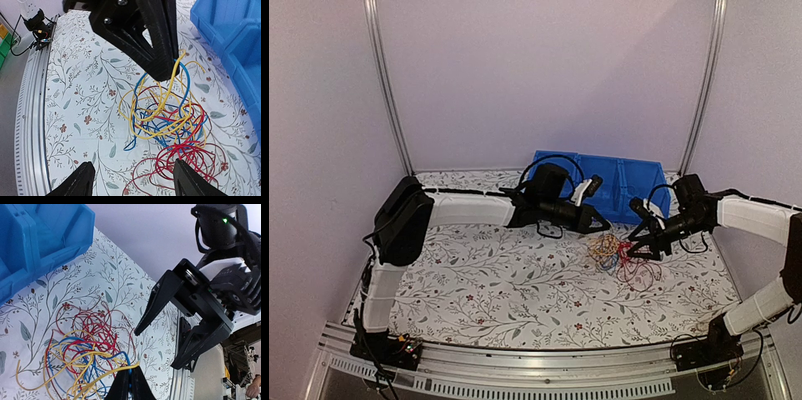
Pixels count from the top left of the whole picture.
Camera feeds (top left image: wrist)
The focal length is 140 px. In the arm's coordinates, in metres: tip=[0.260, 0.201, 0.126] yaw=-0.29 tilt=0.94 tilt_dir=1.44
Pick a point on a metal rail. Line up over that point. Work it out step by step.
Metal rail: at (29, 122)
Going straight down, the gripper lands at: (149, 165)
Gap right in the picture ≈ -0.307 m
Gap up in the picture ≈ 0.086 m
Picture right, in the arm's axes = (cos(yaw), sin(yaw)) = (cos(-0.29), sin(-0.29)) = (0.958, -0.286)
Picture up, in the arm's axes = (-sin(yaw), cos(yaw)) = (0.286, 0.958)
Move = gap right × picture right + gap up × picture up = -0.307 × (0.958, -0.286) + 0.086 × (0.286, 0.958) = (-0.270, 0.170) m
Target = tip + move = (0.260, 0.201) + (-0.270, 0.170) = (-0.010, 0.371) m
Distance to move = √((-0.270)² + 0.170²) = 0.319 m
Already lined up (within 0.02 m)? 0.319 ≥ 0.02, so no
